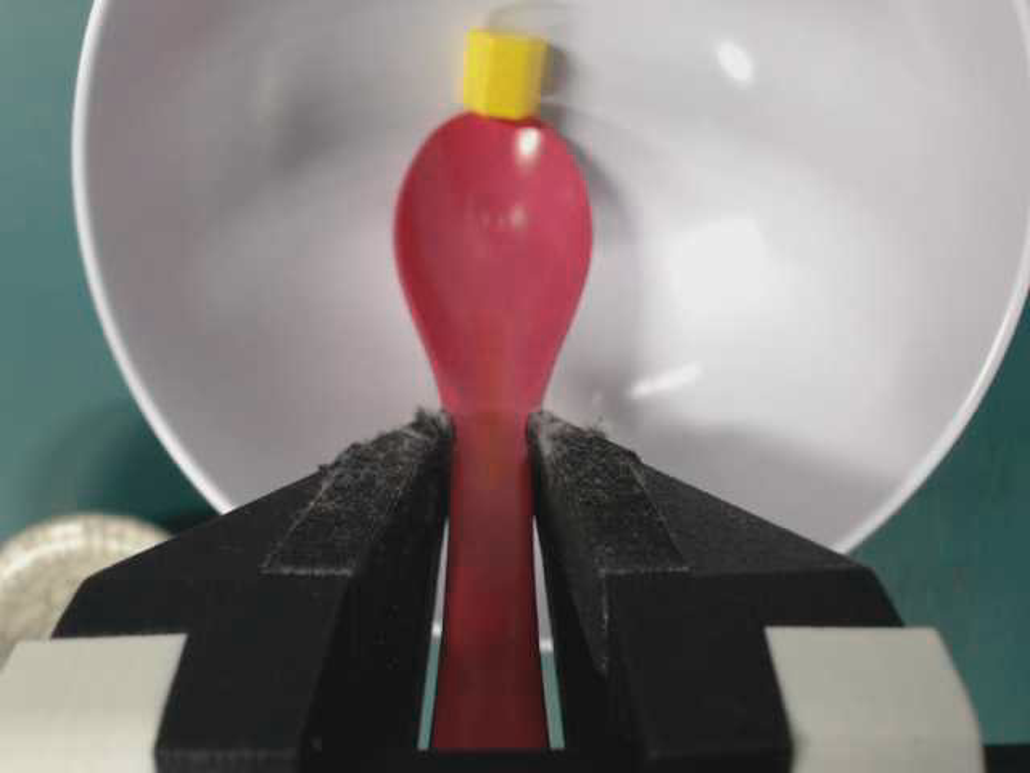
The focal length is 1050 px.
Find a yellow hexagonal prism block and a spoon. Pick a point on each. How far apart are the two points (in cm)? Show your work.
Yellow hexagonal prism block: pixel (504, 73), depth ≈ 19.4 cm
Spoon: pixel (491, 240), depth ≈ 18.6 cm
Gap across the image ≈ 3.2 cm
Depth gap = 19.4 − 18.6 = 0.8 cm
Straight-line distance = √(gap across the image² + depth gap²) = √(3.2² + 0.8²) = 3.3 cm
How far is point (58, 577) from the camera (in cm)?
23.1
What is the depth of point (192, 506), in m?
0.250
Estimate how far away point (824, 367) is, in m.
0.198
